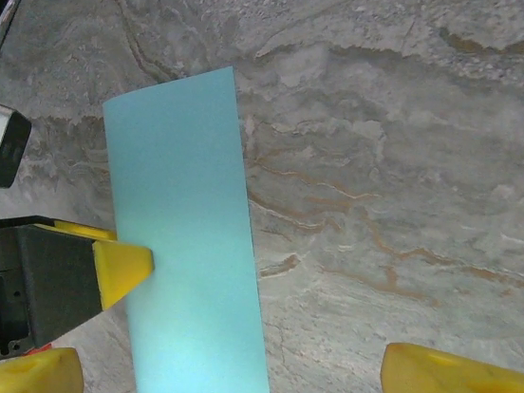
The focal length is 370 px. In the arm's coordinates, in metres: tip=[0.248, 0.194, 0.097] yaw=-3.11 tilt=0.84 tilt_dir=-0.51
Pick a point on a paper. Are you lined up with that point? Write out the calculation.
Paper: pixel (185, 252)
Spot straight below the gripper: (367, 299)
Offset right in the image ≈ -0.111 m
Offset up in the image ≈ 0.013 m
Image right, in the arm's axes = (cos(yaw), sin(yaw)) = (cos(-3.11), sin(-3.11)) = (-1.000, -0.032)
Image up, in the arm's axes = (-sin(yaw), cos(yaw)) = (0.032, -1.000)
Move = offset right × image right + offset up × image up = -0.111 × (-1.000, -0.032) + 0.013 × (0.032, -1.000) = (0.111, -0.009) m
Goal = tip + move = (0.248, 0.194) + (0.111, -0.009) = (0.359, 0.185) m
Distance to move = √(0.111² + (-0.009)²) = 0.111 m
Lined up (within 0.02 m)? 0.111 ≥ 0.02, so no
